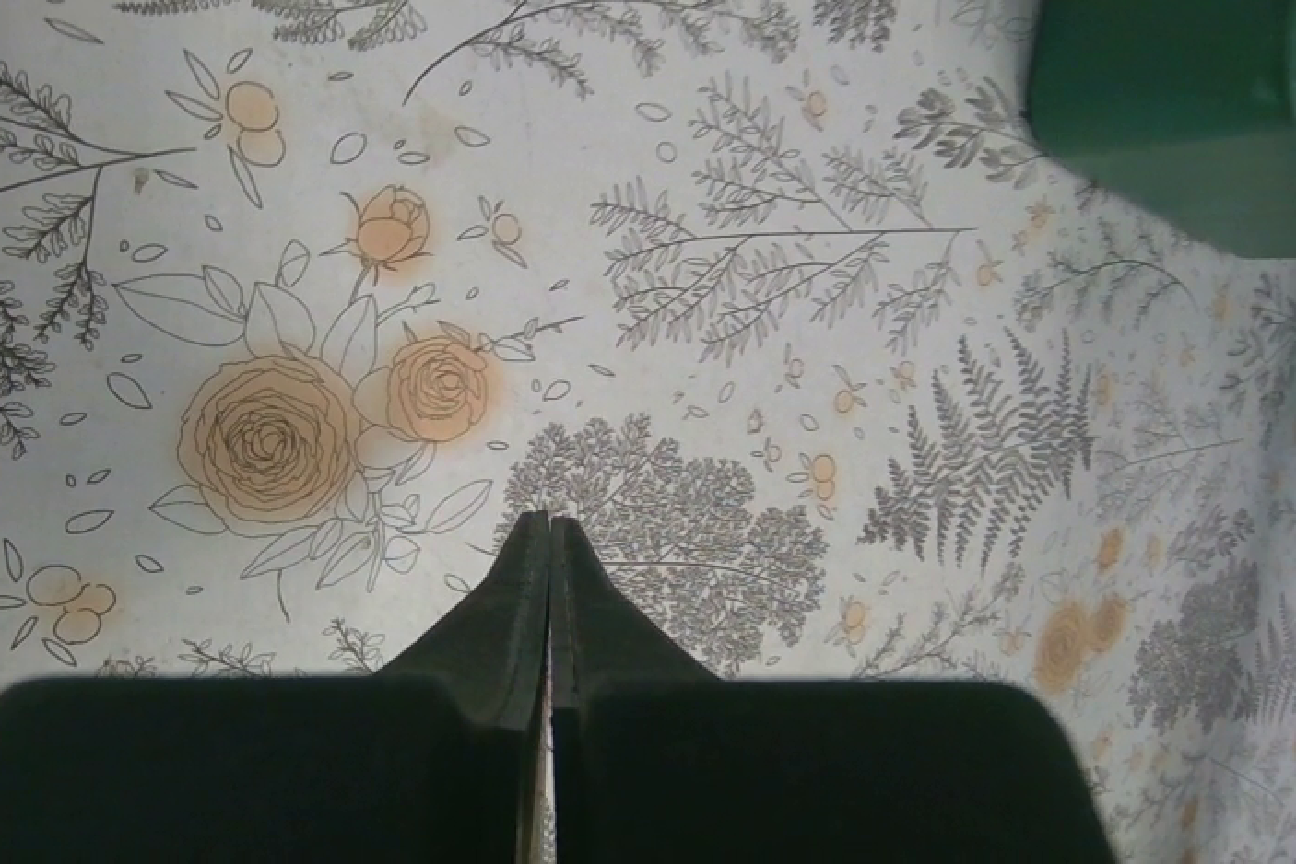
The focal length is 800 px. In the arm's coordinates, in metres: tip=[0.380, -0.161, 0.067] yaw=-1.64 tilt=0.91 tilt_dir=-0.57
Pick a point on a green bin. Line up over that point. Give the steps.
Green bin: at (1184, 70)
Going straight down, the gripper lands at: (435, 484)
Offset right in the image ≈ 0.230 m
Offset up in the image ≈ 0.122 m
Image right, in the arm's axes = (cos(yaw), sin(yaw)) = (cos(-1.64), sin(-1.64)) = (-0.069, -0.998)
Image up, in the arm's axes = (-sin(yaw), cos(yaw)) = (0.998, -0.069)
Move = offset right · image right + offset up · image up = 0.230 · (-0.069, -0.998) + 0.122 · (0.998, -0.069) = (0.106, -0.238) m
New position = tip + move = (0.380, -0.161) + (0.106, -0.238) = (0.486, -0.399) m
Length of the move = √(0.106² + (-0.238)²) = 0.261 m
Lined up already (within 0.02 m)? 0.261 ≥ 0.02, so no
